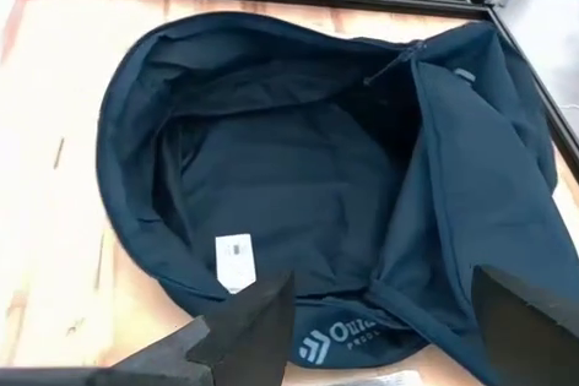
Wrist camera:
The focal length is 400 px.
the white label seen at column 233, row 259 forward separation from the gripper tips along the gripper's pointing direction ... 22.7 cm
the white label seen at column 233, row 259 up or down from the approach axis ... down
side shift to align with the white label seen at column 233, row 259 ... 11.7 cm to the left
